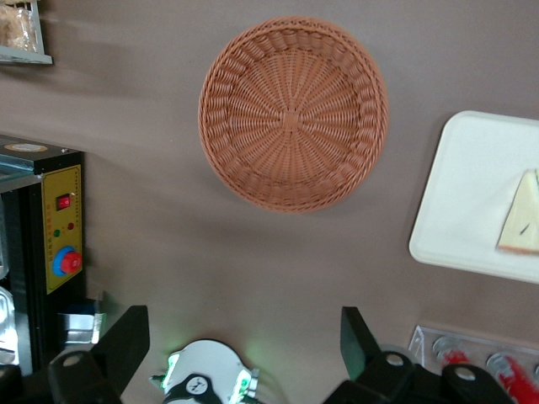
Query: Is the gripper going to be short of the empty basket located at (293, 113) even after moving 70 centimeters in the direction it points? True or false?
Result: False
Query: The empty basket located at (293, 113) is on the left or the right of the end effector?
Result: Right
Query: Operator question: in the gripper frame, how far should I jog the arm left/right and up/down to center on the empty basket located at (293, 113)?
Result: 5.0 centimeters right, 14.1 centimeters up
